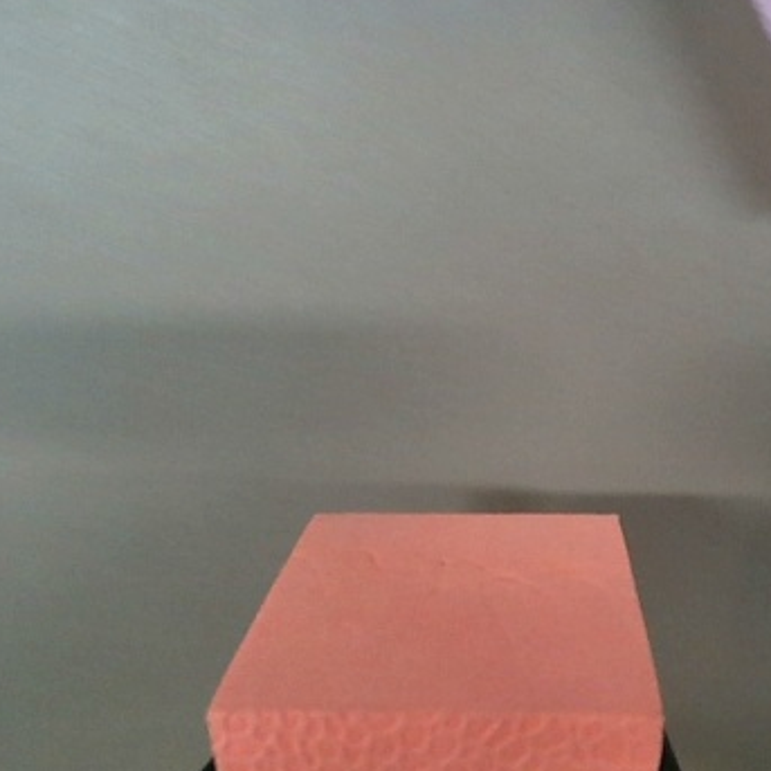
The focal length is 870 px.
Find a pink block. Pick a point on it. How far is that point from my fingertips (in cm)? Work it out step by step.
Where the fingertips would meet: pixel (455, 763), depth: about 16.4 cm
Pink block: pixel (437, 718), depth: about 11.2 cm
Ahead = object depth - fingertip depth = 11.2 - 16.4 = -5.2 cm
Right of the fingertips: about 0.1 cm
Down from the fingertips: about -2.6 cm
Total distance = sqrt(ahead^2 + right^2 + down^2) = sqrt((-5.2)^2 + 0.1^2 + (-2.6)^2) = 5.8 cm
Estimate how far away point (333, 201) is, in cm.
20.8
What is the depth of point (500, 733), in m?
0.113
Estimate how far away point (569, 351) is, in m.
0.212
